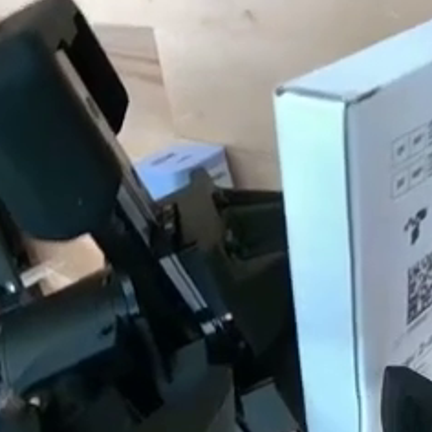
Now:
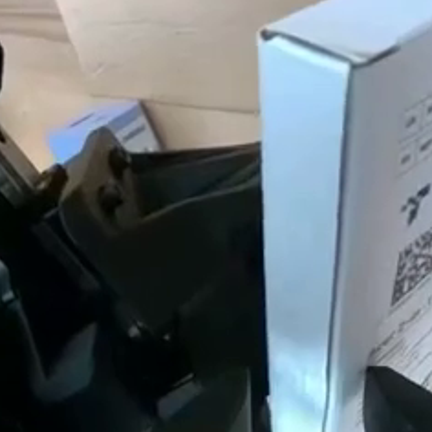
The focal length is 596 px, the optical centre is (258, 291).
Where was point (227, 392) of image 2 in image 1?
on the gripper
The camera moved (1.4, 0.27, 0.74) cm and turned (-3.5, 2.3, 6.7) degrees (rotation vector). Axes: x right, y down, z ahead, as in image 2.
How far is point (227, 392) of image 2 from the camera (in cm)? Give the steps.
In image 1: it moves with the camera, so can't triangulate
Depth ≈ 9.2 cm
